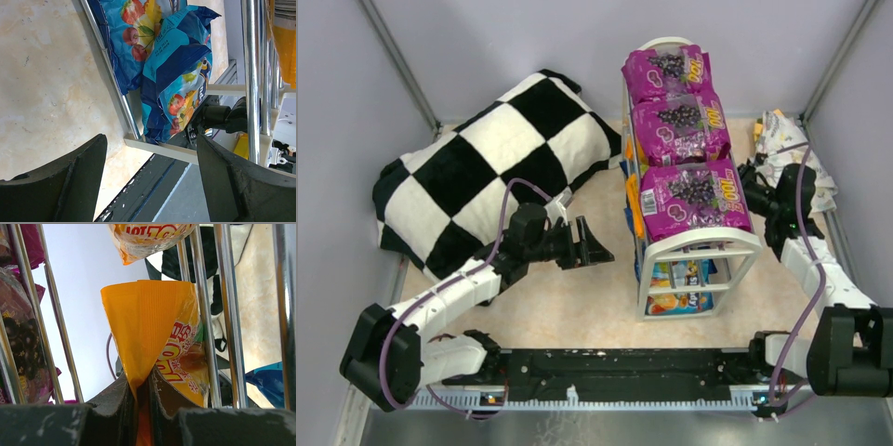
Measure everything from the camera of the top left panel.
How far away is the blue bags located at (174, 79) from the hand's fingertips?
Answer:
3.0 inches
